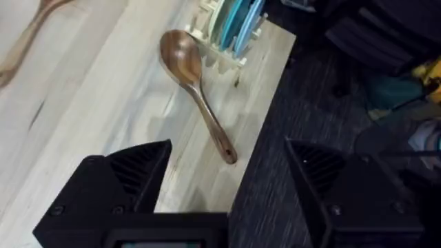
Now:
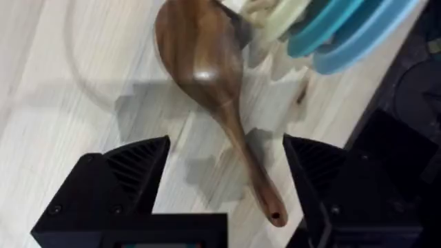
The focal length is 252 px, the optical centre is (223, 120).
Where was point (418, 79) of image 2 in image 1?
[372, 139]
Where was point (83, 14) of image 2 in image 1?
[125, 41]
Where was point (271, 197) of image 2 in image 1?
[224, 138]
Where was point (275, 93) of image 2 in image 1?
[221, 80]
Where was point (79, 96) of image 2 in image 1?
[118, 77]
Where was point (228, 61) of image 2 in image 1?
[194, 58]
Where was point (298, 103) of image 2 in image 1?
[235, 86]
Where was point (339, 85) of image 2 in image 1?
[257, 78]
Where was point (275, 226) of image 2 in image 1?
[228, 163]
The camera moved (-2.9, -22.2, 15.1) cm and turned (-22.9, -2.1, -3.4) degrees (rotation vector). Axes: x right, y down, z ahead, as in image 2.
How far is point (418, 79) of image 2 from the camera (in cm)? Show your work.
Match in image 1: (372, 139)
Lens distortion: small
Without the rotation = (372, 139) rotated by (22.9, 2.1, 3.4) degrees = (394, 45)
Shift in y = 45 - 79 = -34 px
Pixels from centre = 45 - 120 = -75 px
Depth = (focal length * move down - pixels from centre * move ahead) / shift = (252 * (-22.2) - (-75) * 15.1) / (-34) = (-5594.4 - (-1132.5)) / (-34) = -4461.9 / (-34) = 131.2 cm
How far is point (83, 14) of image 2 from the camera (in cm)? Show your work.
Match in image 1: (125, 41)
Lens distortion: small
Without the rotation = (125, 41) rotated by (22.9, 2.1, 3.4) degrees = (122, -99)
Shift in y = -99 - 14 = -113 px
Pixels from centre = -99 - 120 = -219 px
Depth = (focal length * move down - pixels from centre * move ahead) / shift = (252 * (-22.2) - (-219) * 15.1) / (-113) = (-5594.4 - (-3306.9)) / (-113) = -2287.5 / (-113) = 20.2 cm
